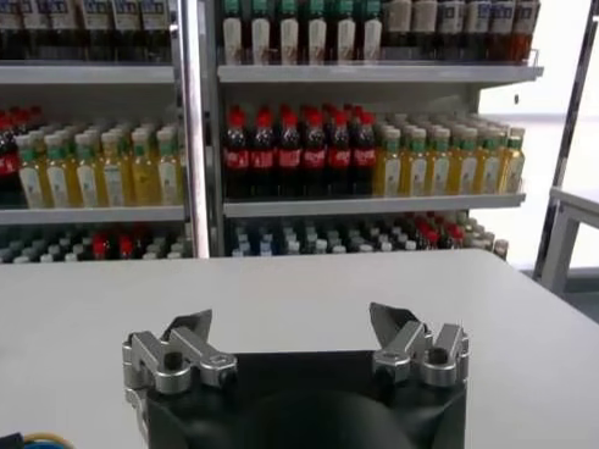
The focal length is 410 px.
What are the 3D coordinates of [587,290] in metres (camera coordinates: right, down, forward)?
(1.487, 0.344, 2.135)

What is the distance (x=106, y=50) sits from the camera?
3.311ft

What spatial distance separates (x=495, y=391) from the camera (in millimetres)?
360

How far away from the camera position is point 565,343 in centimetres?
42.5

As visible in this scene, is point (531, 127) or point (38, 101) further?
point (531, 127)

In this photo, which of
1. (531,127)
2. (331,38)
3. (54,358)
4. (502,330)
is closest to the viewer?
(54,358)

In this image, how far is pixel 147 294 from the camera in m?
0.499

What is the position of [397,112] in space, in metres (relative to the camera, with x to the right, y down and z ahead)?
(0.342, -0.392, 1.443)

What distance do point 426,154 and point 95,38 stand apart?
36.34 inches

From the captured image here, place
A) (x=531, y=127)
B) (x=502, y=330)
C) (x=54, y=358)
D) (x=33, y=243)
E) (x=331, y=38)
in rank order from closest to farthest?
1. (x=54, y=358)
2. (x=502, y=330)
3. (x=331, y=38)
4. (x=33, y=243)
5. (x=531, y=127)

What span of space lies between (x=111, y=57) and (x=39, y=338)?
2.780ft

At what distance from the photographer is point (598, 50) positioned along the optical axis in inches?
66.23

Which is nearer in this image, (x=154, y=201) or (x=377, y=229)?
(x=154, y=201)

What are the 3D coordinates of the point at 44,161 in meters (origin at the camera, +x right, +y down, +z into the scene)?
(-0.678, -0.167, 1.044)

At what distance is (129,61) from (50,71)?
0.189 meters

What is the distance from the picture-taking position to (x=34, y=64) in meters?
0.982

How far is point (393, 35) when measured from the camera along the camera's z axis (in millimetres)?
1087

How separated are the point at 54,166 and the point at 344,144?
0.774 metres

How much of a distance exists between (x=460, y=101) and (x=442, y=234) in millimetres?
542

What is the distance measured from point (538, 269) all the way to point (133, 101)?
1.355 meters

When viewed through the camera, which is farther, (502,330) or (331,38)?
(331,38)

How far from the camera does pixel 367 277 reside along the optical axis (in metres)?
0.560

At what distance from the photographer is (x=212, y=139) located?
41.23 inches
